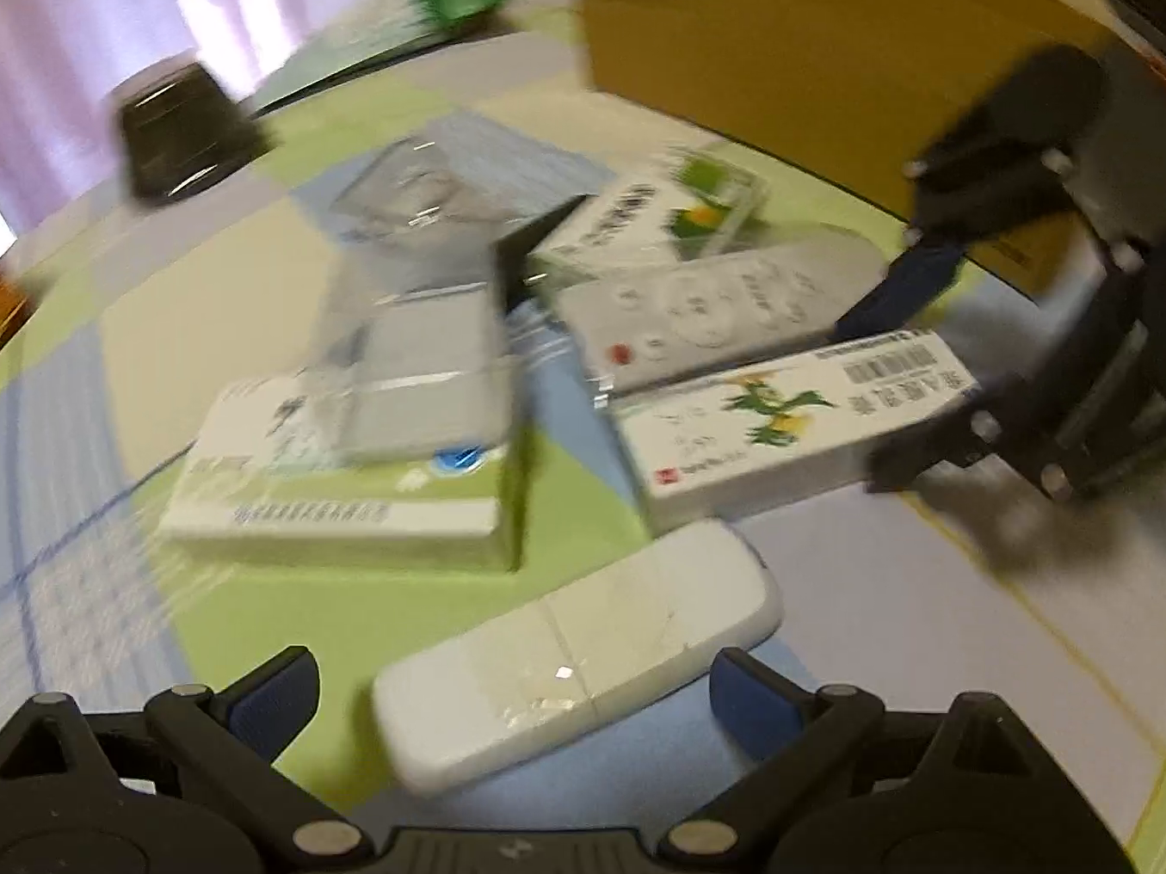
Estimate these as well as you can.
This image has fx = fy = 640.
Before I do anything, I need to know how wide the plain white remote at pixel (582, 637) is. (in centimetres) Around 3.8 centimetres across.
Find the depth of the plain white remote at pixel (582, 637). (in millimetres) Close to 162 millimetres.
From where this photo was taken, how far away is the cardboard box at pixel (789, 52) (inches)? Its depth is about 9.8 inches.
